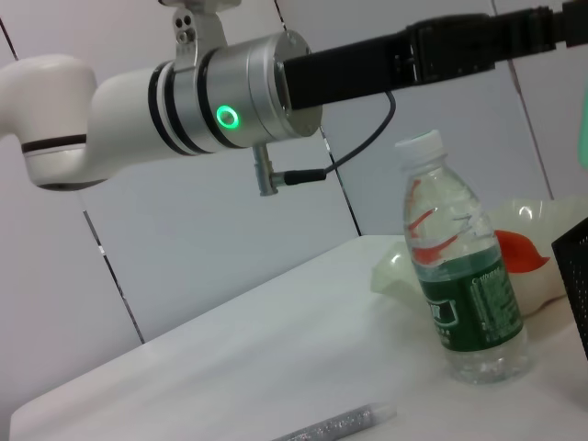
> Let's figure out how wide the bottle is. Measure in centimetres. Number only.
5.7
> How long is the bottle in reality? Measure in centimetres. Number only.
17.6
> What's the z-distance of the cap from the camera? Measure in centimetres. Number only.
36.6
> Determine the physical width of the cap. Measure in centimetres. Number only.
1.8
